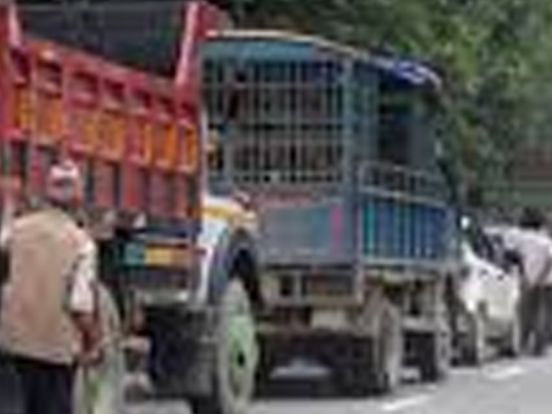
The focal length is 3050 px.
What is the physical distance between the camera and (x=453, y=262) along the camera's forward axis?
31.1 metres

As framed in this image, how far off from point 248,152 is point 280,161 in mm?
294

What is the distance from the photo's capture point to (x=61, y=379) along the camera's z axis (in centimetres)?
1637

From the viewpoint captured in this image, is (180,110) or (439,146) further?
(439,146)

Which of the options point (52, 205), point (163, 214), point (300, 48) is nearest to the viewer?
point (52, 205)

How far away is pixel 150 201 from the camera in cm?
2016

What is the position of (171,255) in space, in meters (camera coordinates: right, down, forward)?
(-0.71, 0.33, 20.47)

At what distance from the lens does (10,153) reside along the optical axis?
17257 millimetres

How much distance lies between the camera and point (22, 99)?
57.2 feet

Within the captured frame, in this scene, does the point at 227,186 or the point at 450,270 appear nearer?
the point at 227,186

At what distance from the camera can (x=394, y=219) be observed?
28.0m

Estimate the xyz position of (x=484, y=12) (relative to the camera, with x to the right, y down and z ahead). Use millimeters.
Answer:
(3127, -2922, 45666)

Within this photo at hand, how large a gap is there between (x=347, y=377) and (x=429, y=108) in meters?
3.21

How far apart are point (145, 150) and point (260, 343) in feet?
24.3

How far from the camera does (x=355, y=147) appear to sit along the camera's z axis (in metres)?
26.5

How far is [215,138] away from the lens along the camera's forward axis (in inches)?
1045

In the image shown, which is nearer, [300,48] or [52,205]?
[52,205]

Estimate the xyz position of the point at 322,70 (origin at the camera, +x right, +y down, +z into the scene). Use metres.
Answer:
(0.40, -1.18, 26.39)

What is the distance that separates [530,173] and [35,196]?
31.4 meters

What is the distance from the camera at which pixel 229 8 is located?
33.1m

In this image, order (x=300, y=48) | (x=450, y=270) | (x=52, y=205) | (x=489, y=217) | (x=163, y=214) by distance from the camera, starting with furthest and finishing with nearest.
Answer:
(x=489, y=217) → (x=450, y=270) → (x=300, y=48) → (x=163, y=214) → (x=52, y=205)

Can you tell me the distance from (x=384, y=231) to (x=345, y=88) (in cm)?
177

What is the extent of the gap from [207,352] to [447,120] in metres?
21.7
